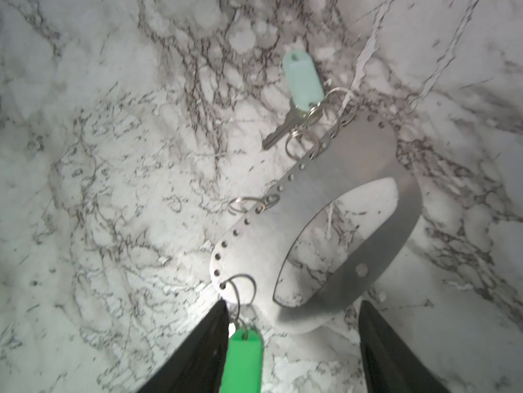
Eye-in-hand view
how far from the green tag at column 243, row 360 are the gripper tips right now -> around 6.2 cm
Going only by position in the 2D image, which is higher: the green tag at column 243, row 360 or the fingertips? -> the fingertips
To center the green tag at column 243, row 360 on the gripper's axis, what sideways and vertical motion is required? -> left: 2.8 cm / down: 5.4 cm
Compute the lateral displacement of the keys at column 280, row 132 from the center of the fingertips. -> left: 0.8 cm
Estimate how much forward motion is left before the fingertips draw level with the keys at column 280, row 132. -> around 9.7 cm
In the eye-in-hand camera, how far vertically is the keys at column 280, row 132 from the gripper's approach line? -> up: 5.0 cm
